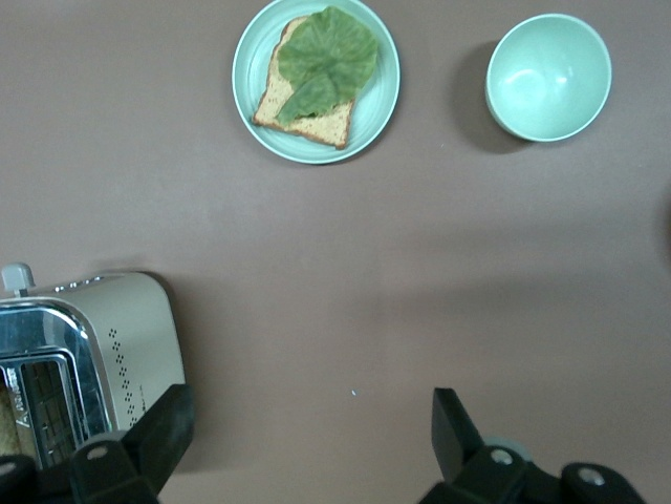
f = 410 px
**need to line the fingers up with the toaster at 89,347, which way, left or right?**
Left, as far as I can tell.

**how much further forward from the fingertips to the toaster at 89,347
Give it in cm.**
Estimated 19.7 centimeters.

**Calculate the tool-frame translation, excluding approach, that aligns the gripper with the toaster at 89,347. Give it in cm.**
Aligning the claw with the toaster at 89,347 in the end effector's frame takes 21.5 centimeters to the left and 3.7 centimeters down.

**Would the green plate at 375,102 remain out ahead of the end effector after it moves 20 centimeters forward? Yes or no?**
yes

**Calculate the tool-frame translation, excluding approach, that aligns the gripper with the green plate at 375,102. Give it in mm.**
The gripper should go 55 millimeters to the right and 220 millimeters up.

